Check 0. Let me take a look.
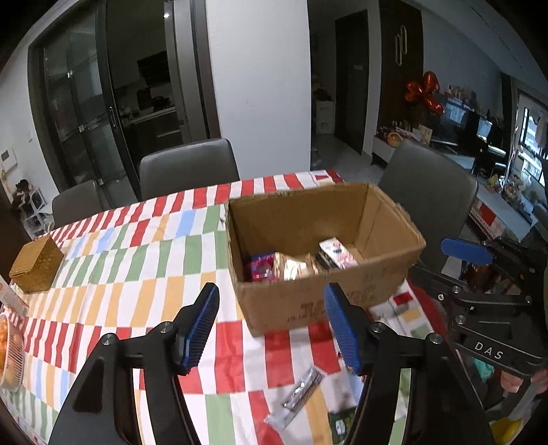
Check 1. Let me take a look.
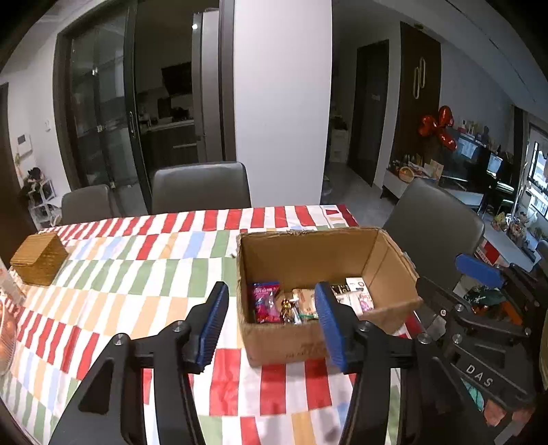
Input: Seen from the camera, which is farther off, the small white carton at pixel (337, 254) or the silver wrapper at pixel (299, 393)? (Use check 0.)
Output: the small white carton
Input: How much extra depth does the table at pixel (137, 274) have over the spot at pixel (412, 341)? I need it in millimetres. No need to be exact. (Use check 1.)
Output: 348 millimetres
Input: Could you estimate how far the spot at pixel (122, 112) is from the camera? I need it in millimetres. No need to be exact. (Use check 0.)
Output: 2474 millimetres
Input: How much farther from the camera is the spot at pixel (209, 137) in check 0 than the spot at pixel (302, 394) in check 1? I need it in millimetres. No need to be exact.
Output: 979 millimetres
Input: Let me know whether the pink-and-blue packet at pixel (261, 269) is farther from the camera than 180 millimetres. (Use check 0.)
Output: yes
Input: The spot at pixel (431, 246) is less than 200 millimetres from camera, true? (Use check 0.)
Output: no
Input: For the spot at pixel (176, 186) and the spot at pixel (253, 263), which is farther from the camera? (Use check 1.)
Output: the spot at pixel (176, 186)
